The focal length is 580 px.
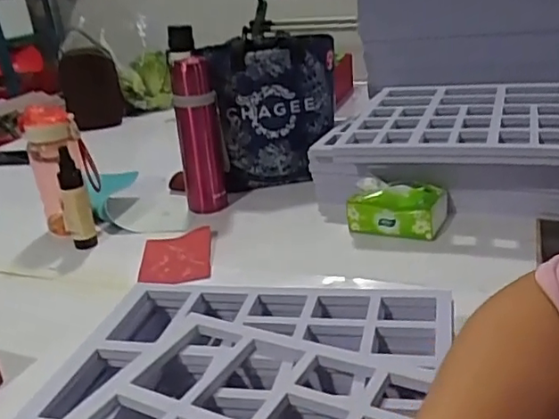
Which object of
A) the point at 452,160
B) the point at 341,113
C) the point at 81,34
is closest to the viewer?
the point at 452,160

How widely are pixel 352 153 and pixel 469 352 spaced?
1.607ft

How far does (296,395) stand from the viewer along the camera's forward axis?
1.465 ft

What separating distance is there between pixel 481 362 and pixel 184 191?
2.601 feet

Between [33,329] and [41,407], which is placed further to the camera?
[33,329]

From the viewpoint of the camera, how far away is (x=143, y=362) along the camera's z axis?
0.543 metres

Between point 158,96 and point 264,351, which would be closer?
point 264,351

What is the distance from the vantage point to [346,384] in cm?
48.7

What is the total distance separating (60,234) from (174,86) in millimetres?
315

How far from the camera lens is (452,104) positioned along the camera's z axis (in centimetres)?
92.2

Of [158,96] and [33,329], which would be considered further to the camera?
[158,96]

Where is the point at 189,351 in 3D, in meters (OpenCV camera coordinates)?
(-0.082, 0.130, 0.533)

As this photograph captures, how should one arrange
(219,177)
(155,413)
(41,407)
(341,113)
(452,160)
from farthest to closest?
(341,113)
(219,177)
(452,160)
(41,407)
(155,413)

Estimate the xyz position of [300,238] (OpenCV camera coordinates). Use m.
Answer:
(0.032, 0.042, 0.847)

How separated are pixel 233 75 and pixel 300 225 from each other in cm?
28.0

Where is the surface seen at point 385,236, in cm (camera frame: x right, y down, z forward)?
(15.0, 3.8, 80.7)

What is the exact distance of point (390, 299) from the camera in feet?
1.853

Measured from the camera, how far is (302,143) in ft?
3.333

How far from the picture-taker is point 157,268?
811 millimetres

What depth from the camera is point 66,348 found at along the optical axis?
865 mm

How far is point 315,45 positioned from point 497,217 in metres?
0.428

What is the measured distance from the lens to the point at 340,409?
0.427 metres

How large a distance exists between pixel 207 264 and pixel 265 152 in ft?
0.911
